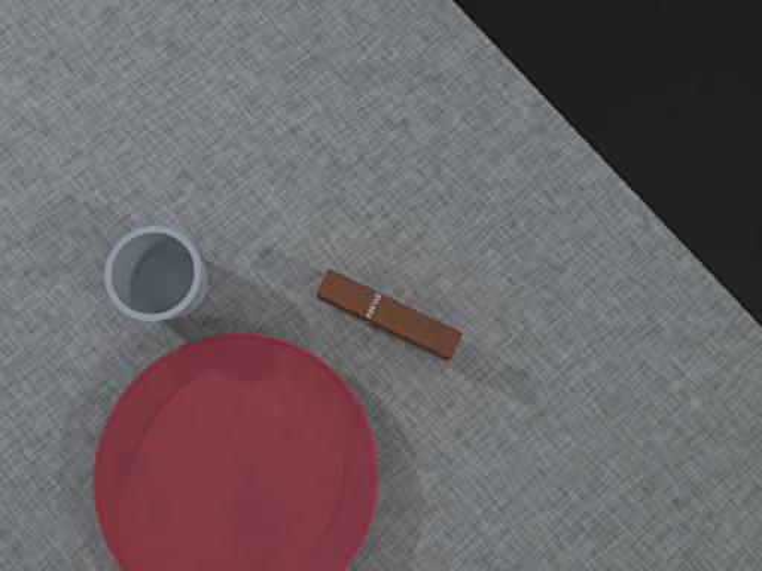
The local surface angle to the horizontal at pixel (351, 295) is 0°.
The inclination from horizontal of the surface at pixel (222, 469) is 0°.
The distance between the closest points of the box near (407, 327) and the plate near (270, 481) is 29mm.
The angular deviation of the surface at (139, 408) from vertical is 63°.
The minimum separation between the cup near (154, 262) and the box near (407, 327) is 60mm.
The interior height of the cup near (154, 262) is 29mm.
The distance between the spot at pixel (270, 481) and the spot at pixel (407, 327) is 114mm.
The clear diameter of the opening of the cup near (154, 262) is 44mm.
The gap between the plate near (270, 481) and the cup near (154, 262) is 15mm.
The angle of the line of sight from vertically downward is 8°.
